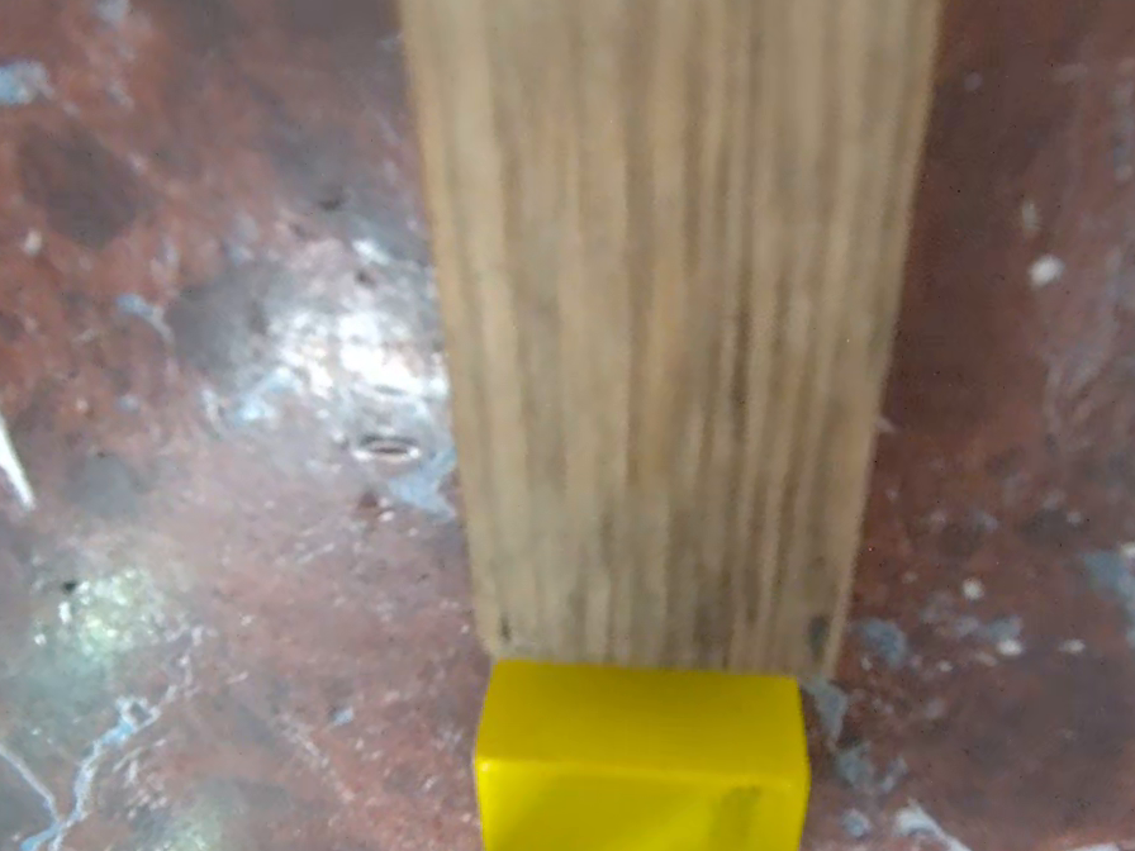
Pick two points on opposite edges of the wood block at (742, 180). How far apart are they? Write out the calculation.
Actual span ≈ 2.9 cm
Opposite edges: (425, 182), (915, 179)
Span in the image = √((915 − 425)² + (182 − 179)²) = 490 px
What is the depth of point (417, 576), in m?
0.087
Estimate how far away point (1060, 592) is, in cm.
8.2
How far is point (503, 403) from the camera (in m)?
0.059
